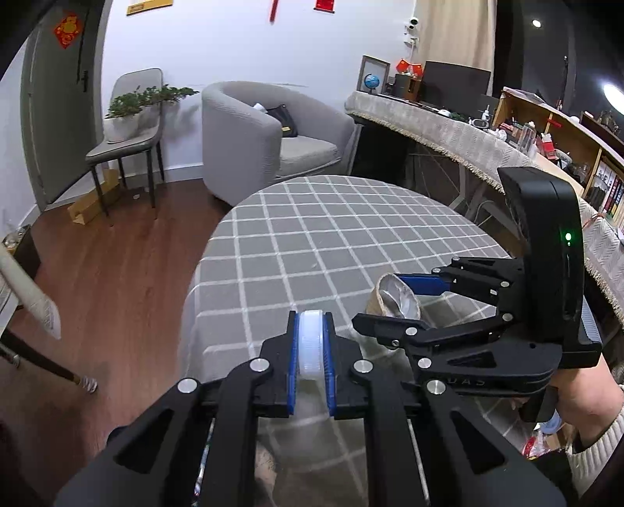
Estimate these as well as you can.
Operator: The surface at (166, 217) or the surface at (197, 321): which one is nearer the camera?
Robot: surface at (197, 321)
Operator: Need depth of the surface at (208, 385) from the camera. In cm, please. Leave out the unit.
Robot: 7.0
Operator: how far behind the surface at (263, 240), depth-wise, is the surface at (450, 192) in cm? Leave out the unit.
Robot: 105.2
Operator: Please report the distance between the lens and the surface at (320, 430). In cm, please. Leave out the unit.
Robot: 12.5
